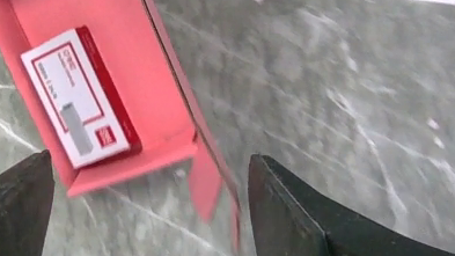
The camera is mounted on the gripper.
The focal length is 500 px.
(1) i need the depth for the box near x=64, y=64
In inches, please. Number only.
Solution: 10.3
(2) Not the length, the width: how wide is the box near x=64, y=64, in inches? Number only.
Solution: 1.5
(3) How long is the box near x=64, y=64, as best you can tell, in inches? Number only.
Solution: 2.7
